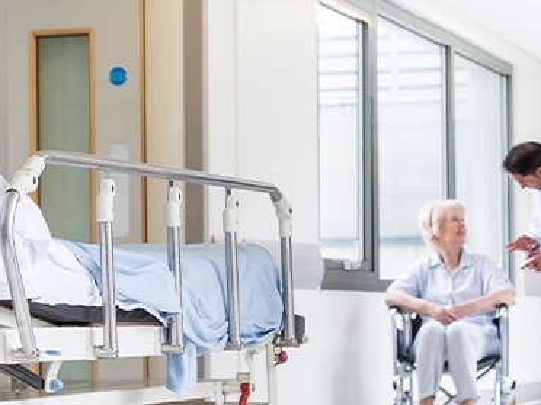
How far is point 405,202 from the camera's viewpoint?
29.1 ft

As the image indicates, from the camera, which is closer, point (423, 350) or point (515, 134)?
point (423, 350)

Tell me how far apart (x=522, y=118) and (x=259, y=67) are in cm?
420

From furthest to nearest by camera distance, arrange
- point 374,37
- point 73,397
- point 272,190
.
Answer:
point 374,37 → point 272,190 → point 73,397

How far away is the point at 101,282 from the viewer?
3560mm

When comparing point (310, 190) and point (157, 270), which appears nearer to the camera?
point (157, 270)

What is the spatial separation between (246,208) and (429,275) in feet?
5.03

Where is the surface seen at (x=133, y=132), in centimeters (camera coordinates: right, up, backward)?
(-44, 22, -587)

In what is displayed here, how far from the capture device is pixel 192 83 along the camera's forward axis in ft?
19.3

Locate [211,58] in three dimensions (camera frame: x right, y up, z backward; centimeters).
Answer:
(-19, 46, -595)

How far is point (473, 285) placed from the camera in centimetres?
737

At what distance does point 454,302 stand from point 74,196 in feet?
6.80

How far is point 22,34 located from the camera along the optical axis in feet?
18.7

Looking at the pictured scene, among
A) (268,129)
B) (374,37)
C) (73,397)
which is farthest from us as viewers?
(374,37)

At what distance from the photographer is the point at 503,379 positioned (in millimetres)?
7260

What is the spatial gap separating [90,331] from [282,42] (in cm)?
343

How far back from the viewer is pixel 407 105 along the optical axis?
883 centimetres

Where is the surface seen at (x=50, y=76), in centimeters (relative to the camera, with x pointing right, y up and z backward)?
(-69, 40, -580)

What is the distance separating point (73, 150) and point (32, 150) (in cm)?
16

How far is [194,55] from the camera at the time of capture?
5884 mm

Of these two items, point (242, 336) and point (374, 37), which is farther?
point (374, 37)

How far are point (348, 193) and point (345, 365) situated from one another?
97cm

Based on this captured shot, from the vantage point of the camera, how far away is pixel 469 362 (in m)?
7.17
